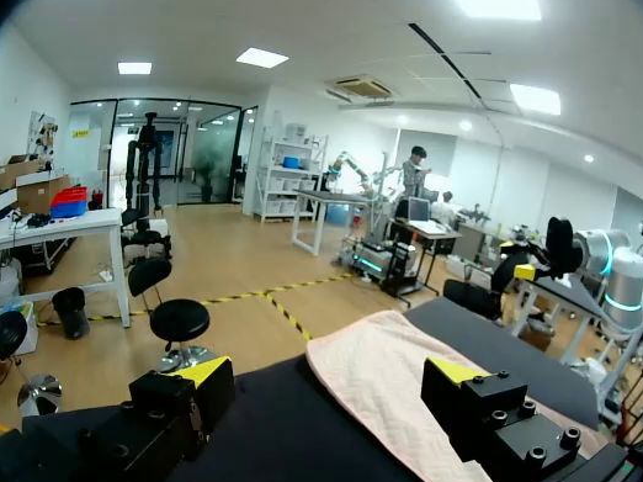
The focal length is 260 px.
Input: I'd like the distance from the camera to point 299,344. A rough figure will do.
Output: about 156 cm
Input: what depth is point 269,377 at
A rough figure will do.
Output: about 38 cm
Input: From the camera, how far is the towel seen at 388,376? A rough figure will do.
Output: about 43 cm
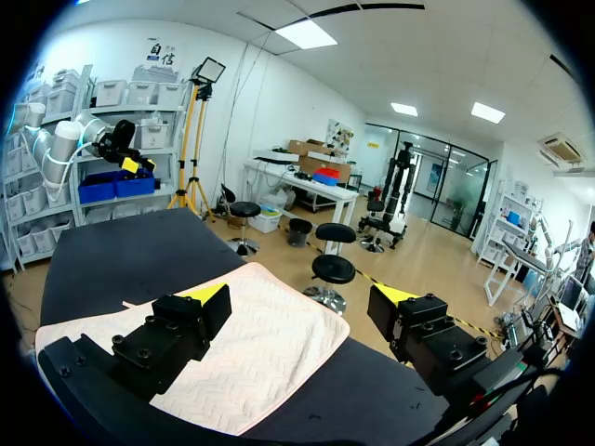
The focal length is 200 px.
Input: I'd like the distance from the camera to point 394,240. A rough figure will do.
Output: about 250 cm
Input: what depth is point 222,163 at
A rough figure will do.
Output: about 218 cm
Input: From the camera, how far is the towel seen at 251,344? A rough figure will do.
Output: about 31 cm
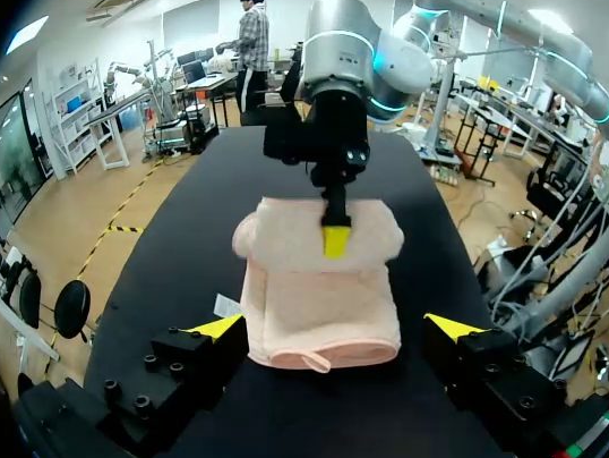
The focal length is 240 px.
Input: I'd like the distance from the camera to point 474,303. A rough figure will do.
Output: about 32 cm
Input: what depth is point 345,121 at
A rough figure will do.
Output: about 23 cm
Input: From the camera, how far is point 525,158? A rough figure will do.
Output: about 247 cm
